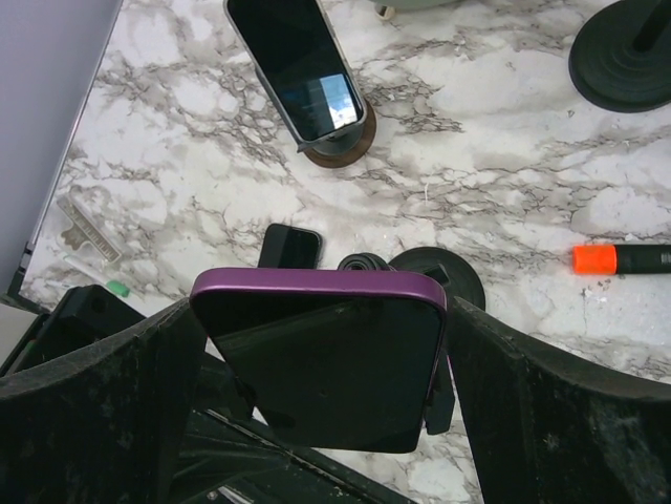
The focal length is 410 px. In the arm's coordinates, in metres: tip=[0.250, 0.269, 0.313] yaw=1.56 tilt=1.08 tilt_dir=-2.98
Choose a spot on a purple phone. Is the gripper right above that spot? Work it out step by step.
Purple phone: pixel (331, 349)
Going straight down, the gripper lands at: (322, 308)
Error right in the picture ≈ 0.003 m
Error up in the picture ≈ -0.014 m
Picture right, in the arm's axes = (cos(yaw), sin(yaw)) = (cos(1.56), sin(1.56)) = (0.011, 1.000)
Picture up, in the arm's axes = (-sin(yaw), cos(yaw)) = (-1.000, 0.011)
Move = error right × picture right + error up × picture up = 0.003 × (0.011, 1.000) + (-0.014) × (-1.000, 0.011) = (0.014, 0.003) m
Goal = tip + move = (0.250, 0.269) + (0.014, 0.003) = (0.264, 0.272) m
Distance to move = √(0.014² + 0.003²) = 0.014 m
Lined up (within 0.02 m)? 0.014 < 0.02, so yes
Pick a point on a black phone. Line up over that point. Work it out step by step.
Black phone: pixel (289, 247)
Going straight down, the gripper lands at: (322, 308)
Error right in the picture ≈ -0.144 m
Error up in the picture ≈ 0.088 m
Picture right, in the arm's axes = (cos(yaw), sin(yaw)) = (cos(1.56), sin(1.56)) = (0.011, 1.000)
Picture up, in the arm's axes = (-sin(yaw), cos(yaw)) = (-1.000, 0.011)
Move = error right × picture right + error up × picture up = -0.144 × (0.011, 1.000) + 0.088 × (-1.000, 0.011) = (-0.090, -0.143) m
Goal = tip + move = (0.250, 0.269) + (-0.090, -0.143) = (0.160, 0.126) m
Distance to move = √((-0.090)² + (-0.143)²) = 0.169 m
Lined up already (within 0.02 m)? 0.169 ≥ 0.02, so no
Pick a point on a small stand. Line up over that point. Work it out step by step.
Small stand: pixel (621, 51)
Going straight down, the gripper lands at: (322, 308)
Error right in the picture ≈ 0.200 m
Error up in the picture ≈ 0.247 m
Picture right, in the arm's axes = (cos(yaw), sin(yaw)) = (cos(1.56), sin(1.56)) = (0.011, 1.000)
Picture up, in the arm's axes = (-sin(yaw), cos(yaw)) = (-1.000, 0.011)
Move = error right × picture right + error up × picture up = 0.200 × (0.011, 1.000) + 0.247 × (-1.000, 0.011) = (-0.245, 0.203) m
Goal = tip + move = (0.250, 0.269) + (-0.245, 0.203) = (0.005, 0.472) m
Distance to move = √((-0.245)² + 0.203²) = 0.318 m
Lined up already (within 0.02 m)? 0.318 ≥ 0.02, so no
